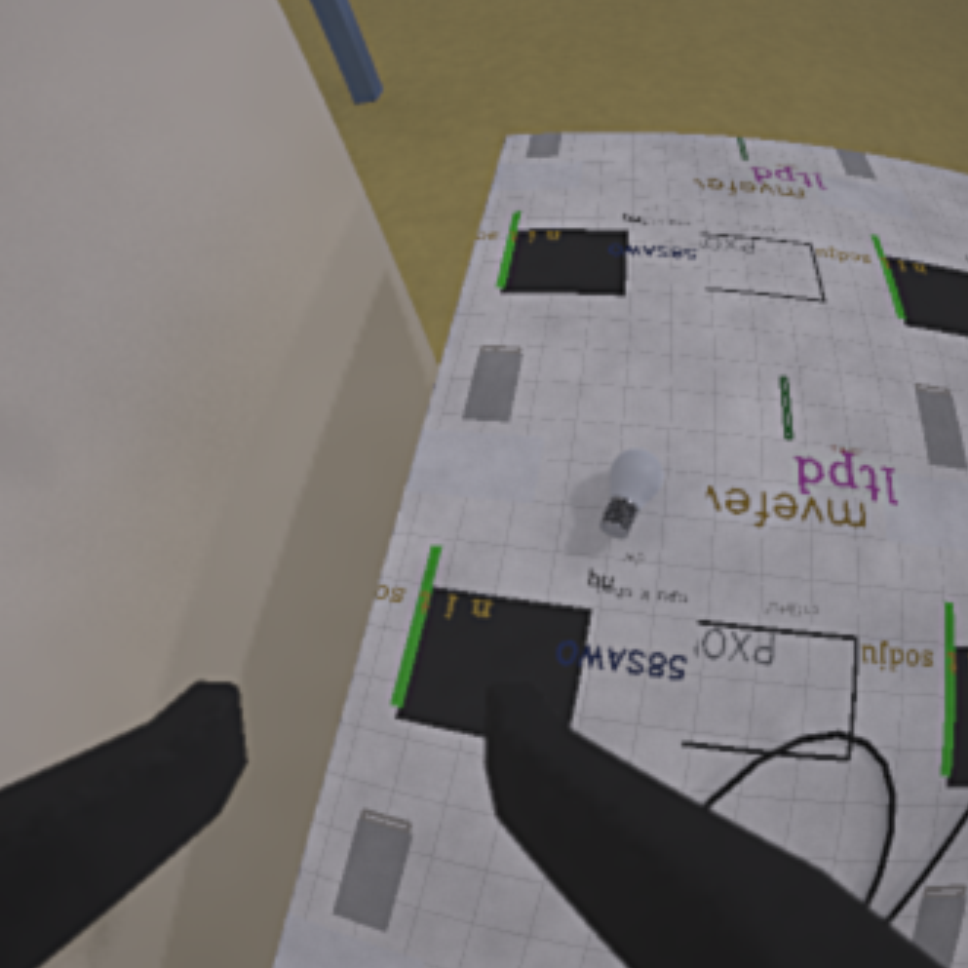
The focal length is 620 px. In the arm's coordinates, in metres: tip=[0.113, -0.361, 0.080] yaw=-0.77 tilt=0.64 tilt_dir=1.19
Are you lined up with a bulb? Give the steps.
Bulb: pixel (630, 489)
Spot straight below the gripper: (495, 770)
Error right in the image ≈ 0.070 m
Error up in the image ≈ 0.111 m
Image right, in the arm's axes = (cos(yaw), sin(yaw)) = (cos(-0.77), sin(-0.77)) = (0.718, -0.696)
Image up, in the arm's axes = (-sin(yaw), cos(yaw)) = (0.696, 0.718)
Move = error right × image right + error up × image up = 0.070 × (0.718, -0.696) + 0.111 × (0.696, 0.718) = (0.128, 0.031) m
Target = tip + move = (0.113, -0.361) + (0.128, 0.031) = (0.241, -0.330) m
Distance to move = √(0.128² + 0.031²) = 0.132 m
Lined up (within 0.02 m)? 0.132 ≥ 0.02, so no
